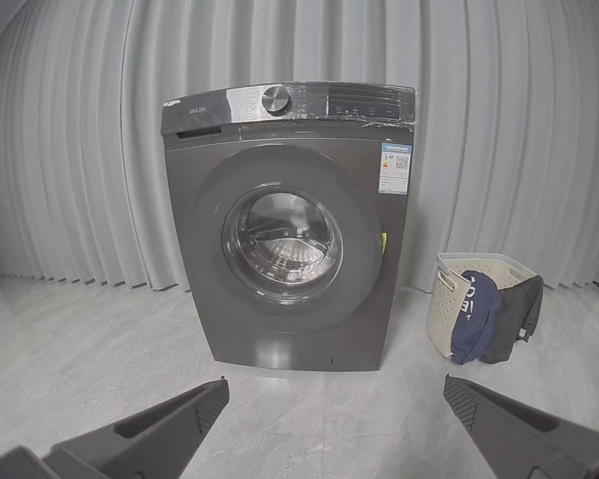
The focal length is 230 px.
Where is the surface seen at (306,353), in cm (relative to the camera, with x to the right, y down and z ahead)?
(1.5, 36.2, 67.7)

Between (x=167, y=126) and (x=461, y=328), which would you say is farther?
(x=461, y=328)

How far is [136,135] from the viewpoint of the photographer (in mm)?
1023

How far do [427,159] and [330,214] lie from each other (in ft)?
2.596

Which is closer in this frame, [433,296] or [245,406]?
[245,406]

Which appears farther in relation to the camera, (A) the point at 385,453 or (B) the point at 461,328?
(B) the point at 461,328

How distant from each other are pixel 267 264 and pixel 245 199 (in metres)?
0.219

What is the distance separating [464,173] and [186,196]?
1.183m

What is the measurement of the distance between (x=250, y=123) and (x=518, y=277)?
1081 millimetres

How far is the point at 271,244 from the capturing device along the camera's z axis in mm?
649

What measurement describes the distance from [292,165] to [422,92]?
819 mm

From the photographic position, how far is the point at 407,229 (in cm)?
101.7

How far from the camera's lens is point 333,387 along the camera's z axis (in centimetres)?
65.2

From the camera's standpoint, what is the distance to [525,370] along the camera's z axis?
21.18 inches

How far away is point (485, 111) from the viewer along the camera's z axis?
0.804 m

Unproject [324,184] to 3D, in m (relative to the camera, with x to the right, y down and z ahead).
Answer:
(0.050, -0.115, 0.472)

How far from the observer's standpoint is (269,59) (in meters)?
0.850

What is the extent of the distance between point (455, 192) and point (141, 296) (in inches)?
71.02

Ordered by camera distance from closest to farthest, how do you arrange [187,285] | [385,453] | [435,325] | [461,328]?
[385,453] < [461,328] < [435,325] < [187,285]

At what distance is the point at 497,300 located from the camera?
1.707 ft

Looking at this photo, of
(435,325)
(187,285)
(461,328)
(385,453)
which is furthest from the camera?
(187,285)

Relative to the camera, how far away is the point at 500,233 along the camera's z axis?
0.961 metres

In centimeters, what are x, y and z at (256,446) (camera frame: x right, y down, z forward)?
(-13.6, 54.9, 47.2)
